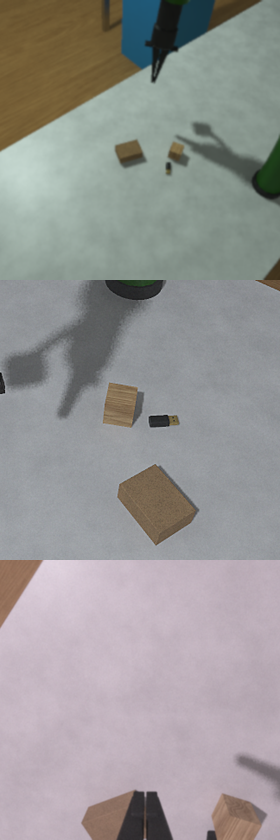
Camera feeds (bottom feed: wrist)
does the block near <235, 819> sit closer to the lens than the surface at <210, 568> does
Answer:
Nope.
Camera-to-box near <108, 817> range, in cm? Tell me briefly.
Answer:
Depth: 26.2 centimetres.
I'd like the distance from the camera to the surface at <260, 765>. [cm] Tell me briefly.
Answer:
25.3 centimetres or so.
